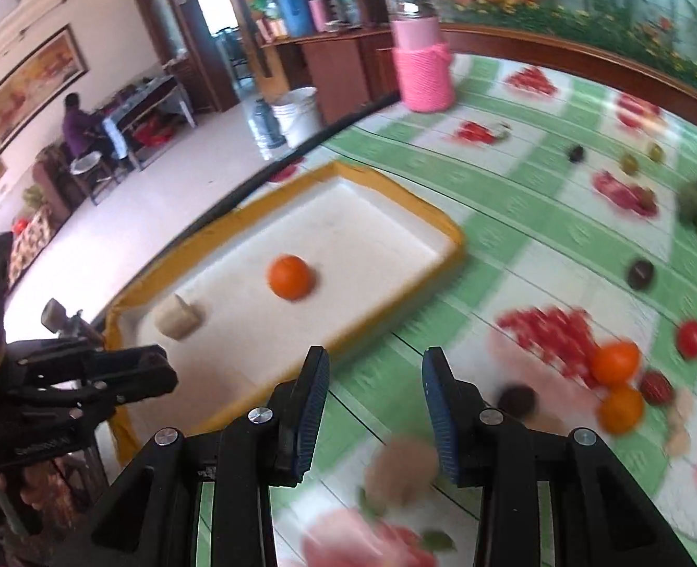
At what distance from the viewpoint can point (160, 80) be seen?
2.590 metres

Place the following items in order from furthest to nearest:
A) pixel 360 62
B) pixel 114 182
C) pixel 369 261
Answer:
pixel 114 182
pixel 360 62
pixel 369 261

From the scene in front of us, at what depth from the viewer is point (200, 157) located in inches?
96.81

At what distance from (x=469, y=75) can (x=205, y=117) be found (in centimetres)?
381.8

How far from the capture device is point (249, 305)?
10.66 inches

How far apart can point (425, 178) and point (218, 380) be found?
0.900ft

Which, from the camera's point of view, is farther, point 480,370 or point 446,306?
point 446,306

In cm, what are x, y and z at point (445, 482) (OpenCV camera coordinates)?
(5.4, 11.7, 15.5)

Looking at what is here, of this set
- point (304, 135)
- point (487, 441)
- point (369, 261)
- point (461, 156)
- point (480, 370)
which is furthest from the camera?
point (304, 135)

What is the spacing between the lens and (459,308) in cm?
22.0

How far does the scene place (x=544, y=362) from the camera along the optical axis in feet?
0.585

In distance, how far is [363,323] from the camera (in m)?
0.182

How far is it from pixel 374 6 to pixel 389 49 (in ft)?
0.887

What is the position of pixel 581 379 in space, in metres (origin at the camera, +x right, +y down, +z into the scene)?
(0.151, 0.065, 0.163)

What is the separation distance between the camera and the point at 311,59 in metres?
1.375

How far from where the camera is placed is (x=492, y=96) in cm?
41.1

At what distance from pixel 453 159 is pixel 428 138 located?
61 millimetres

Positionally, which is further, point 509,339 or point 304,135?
point 304,135

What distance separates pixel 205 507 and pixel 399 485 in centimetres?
13.6

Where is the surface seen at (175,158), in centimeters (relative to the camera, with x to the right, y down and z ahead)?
(-174.3, -120.9, 267.4)

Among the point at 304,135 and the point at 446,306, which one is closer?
the point at 446,306

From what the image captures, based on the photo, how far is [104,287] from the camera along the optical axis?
1.732m

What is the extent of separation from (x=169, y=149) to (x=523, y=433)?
12.476ft
